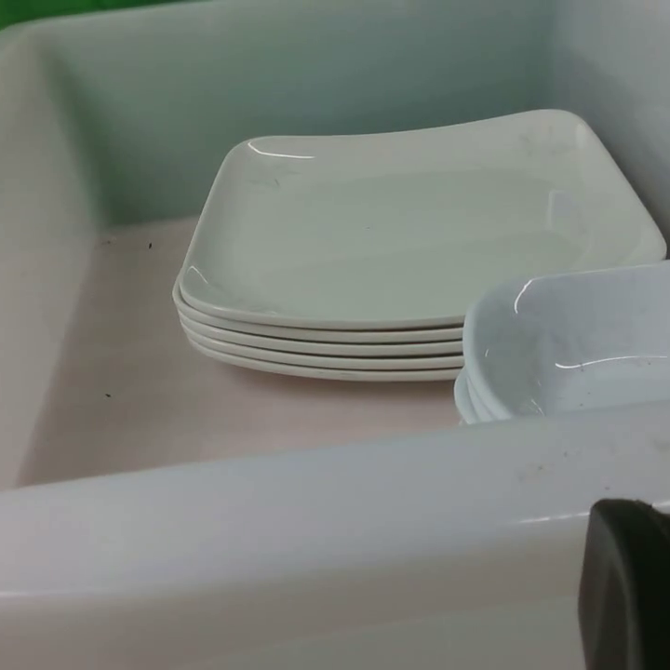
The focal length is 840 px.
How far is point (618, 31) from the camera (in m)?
0.498
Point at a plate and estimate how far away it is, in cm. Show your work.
Pixel: (363, 229)
Endpoints: (189, 248), (641, 203)
Apparent span = sqrt((641 - 189)^2 + (248 - 203)^2) = 454 px
Physical span ≈ 24.6 cm
Distance from the camera = focal length * physical span / apparent span = 840 * 24.6 / 454 = 45.5 cm
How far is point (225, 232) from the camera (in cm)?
49.7
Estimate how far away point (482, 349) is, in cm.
29.5
